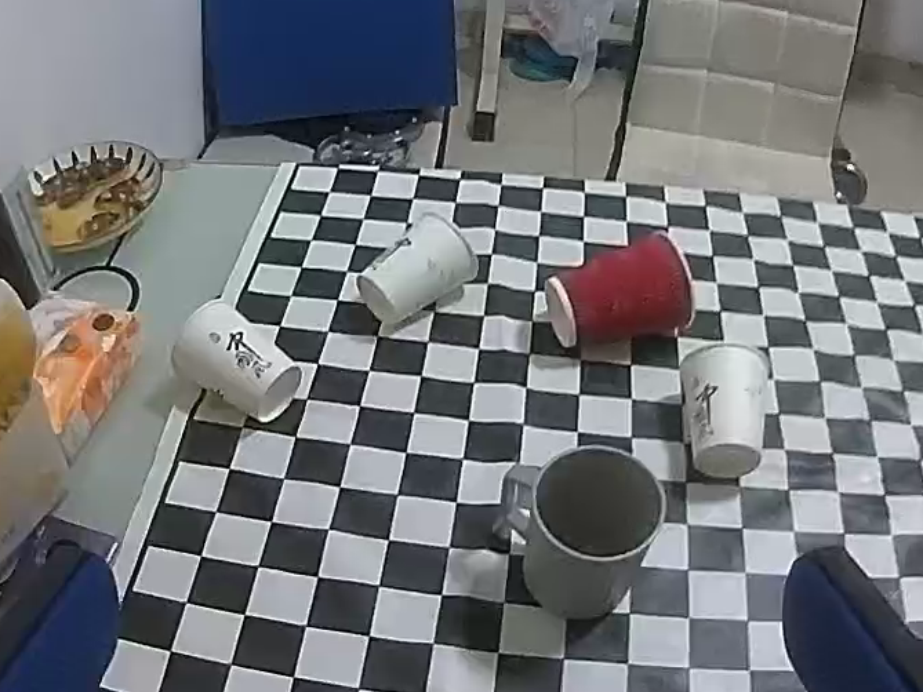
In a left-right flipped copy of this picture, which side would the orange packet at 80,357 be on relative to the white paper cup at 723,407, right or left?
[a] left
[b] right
[b] right
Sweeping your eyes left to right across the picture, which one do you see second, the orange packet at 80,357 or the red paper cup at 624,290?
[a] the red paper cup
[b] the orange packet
[a] the red paper cup
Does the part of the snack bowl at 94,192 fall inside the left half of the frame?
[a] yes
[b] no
[a] yes
